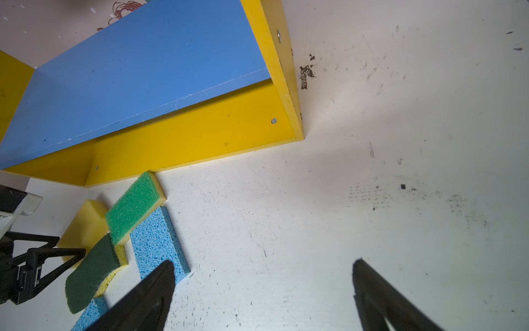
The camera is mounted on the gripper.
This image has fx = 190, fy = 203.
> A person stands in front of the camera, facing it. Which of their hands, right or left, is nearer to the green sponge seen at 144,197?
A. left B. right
B
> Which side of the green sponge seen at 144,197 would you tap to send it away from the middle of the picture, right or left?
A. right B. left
A
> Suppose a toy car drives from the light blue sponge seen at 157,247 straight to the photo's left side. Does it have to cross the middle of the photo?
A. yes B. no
B
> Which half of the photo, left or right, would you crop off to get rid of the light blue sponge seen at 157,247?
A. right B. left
B
